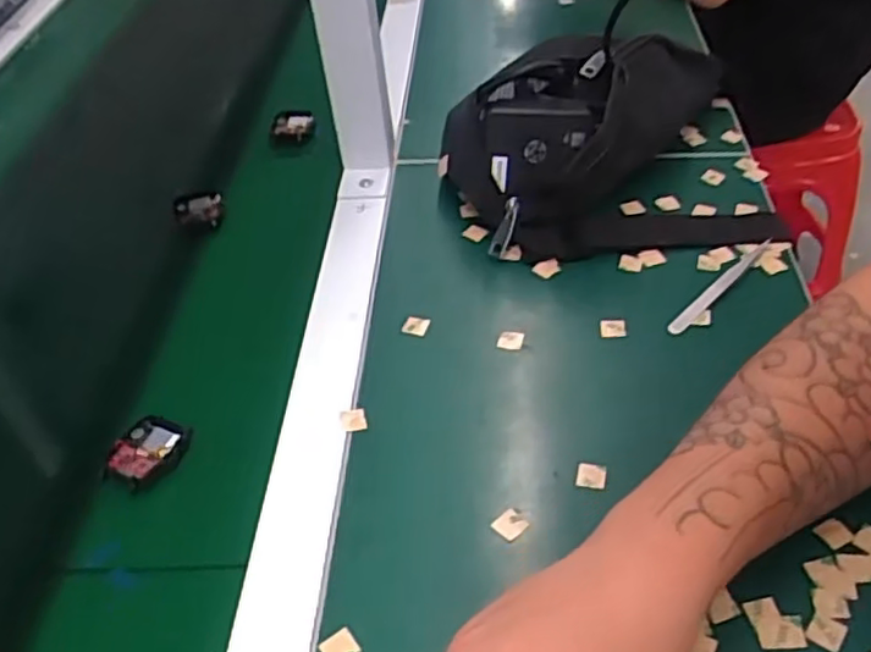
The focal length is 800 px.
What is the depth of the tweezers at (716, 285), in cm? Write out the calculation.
Edges: (670, 334), (768, 240)
Actual size across the line of sight ≈ 9.4 cm
Apparent size = sqrt((768 - 670)^2 + (334 - 240)^2) = 136 px
Depth = focal length * actual size / apparent size = 800 * 9.4 / 136 = 55.3 cm
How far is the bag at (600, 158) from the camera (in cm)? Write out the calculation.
Edges: (447, 115), (786, 239)
Actual size across the line of sight ≈ 28.2 cm
Apparent size = sqrt((786 - 447)^2 + (239 - 115)^2) = 361 px
Depth = focal length * actual size / apparent size = 800 * 28.2 / 361 = 62.5 cm
